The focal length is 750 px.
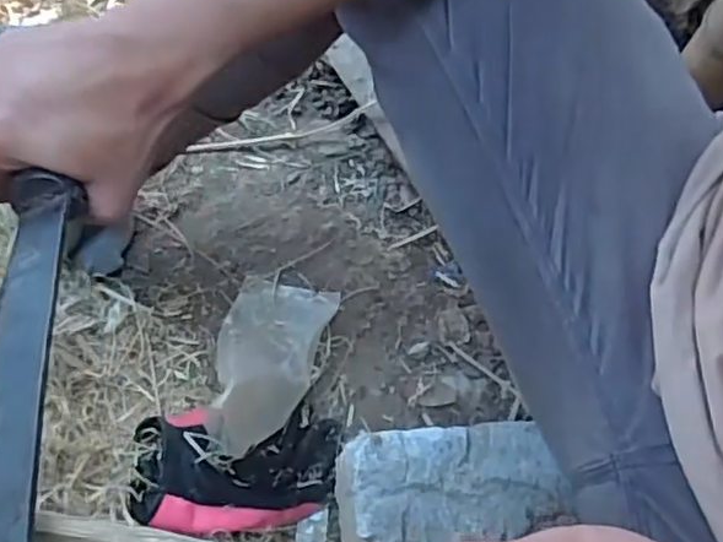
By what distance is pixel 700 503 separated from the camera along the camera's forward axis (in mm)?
362

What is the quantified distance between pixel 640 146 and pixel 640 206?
38 millimetres

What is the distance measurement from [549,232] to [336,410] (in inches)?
11.95

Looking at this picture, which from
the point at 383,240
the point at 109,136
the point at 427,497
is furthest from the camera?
the point at 383,240

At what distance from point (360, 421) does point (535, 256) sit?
11.34 inches

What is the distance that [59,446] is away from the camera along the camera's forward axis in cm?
57.5

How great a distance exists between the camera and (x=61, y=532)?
10.98 inches

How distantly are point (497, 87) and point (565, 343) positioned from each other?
142mm

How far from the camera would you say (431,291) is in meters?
0.699

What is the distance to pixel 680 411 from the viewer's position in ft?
1.193

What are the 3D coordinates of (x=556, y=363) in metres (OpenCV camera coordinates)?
(0.105, 0.050, 0.414)

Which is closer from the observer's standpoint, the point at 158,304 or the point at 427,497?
the point at 427,497

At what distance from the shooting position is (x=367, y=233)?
0.729m

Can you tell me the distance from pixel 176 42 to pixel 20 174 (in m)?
0.096

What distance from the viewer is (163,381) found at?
639 millimetres

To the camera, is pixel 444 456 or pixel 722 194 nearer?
pixel 722 194

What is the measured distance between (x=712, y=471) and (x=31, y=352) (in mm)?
306

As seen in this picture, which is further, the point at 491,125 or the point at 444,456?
the point at 444,456

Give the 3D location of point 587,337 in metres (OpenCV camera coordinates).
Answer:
(0.116, 0.035, 0.395)

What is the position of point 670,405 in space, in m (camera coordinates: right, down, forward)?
(0.147, 0.064, 0.367)

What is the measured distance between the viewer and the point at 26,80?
0.349 m

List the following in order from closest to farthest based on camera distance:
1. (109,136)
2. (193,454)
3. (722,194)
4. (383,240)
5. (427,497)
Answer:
1. (109,136)
2. (722,194)
3. (427,497)
4. (193,454)
5. (383,240)

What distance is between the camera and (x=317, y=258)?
0.714 meters
